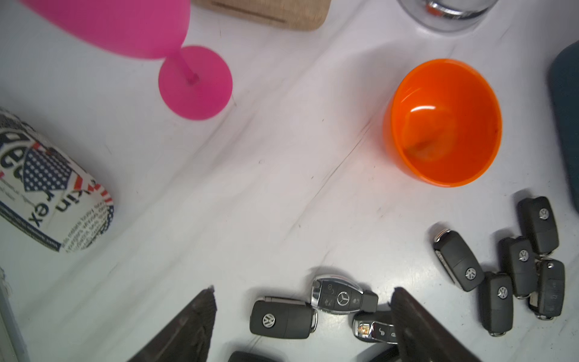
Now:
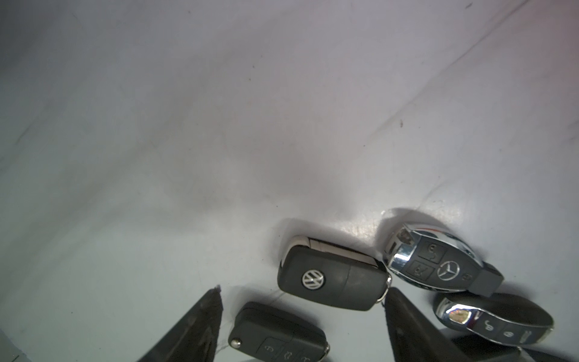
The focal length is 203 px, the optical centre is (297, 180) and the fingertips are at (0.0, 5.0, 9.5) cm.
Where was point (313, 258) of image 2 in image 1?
[266, 306]
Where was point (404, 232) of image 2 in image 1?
[314, 281]
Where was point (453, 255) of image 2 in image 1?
[343, 288]
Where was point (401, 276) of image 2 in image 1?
[320, 308]
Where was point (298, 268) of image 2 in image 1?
[259, 314]
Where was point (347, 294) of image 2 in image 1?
[290, 327]
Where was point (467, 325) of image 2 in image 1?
[371, 335]
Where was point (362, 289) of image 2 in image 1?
[299, 322]
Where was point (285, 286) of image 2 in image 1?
[254, 329]
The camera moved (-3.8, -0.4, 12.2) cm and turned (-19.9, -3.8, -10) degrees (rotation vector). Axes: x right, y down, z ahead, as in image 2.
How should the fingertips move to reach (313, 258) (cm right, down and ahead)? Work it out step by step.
Match in image 1: (266, 306)
Lens distortion: small
With the camera's turn undone = (266, 306) rotated by (19.9, 3.8, 10) degrees = (270, 218)
Parallax in x = 270 - 313 = -43 px
Pixels from centre = 270 - 297 = -27 px
Depth = (focal length * move right - pixels from centre * move ahead) / parallax = (203 * (-3.8) - (-27) * 12.2) / (-43) = (-771.4 - (-329.4)) / (-43) = -442 / (-43) = 10.3 cm
Right of the camera ≈ 0.8 cm
Down from the camera ≈ 3.7 cm
From the fingertips = (right, down, depth) - fingertips = (0.8, 3.7, 10.3) - (0.0, 5.0, 9.5) = (0.8, -1.3, 0.8) cm
Is that point where the fingertips would close? maybe
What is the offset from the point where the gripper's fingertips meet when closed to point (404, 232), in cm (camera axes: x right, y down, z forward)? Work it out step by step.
Match in image 1: (314, 281)
Lens distortion: small
With the camera's turn undone = (314, 281) rotated by (19.9, 3.8, 10) degrees = (315, 206)
Parallax in x = 315 - 404 = -89 px
Pixels from centre = 315 - 297 = 18 px
Depth = (focal length * move right - pixels from centre * move ahead) / parallax = (203 * (-3.8) - 18 * 12.2) / (-89) = (-771.4 - 219.6) / (-89) = -991 / (-89) = 11.1 cm
Right of the camera ≈ 5.8 cm
Down from the camera ≈ 2.6 cm
From the fingertips = (right, down, depth) - fingertips = (5.8, 2.6, 11.1) - (0.0, 5.0, 9.5) = (5.8, -2.4, 1.6) cm
Is that point where the fingertips would close? no
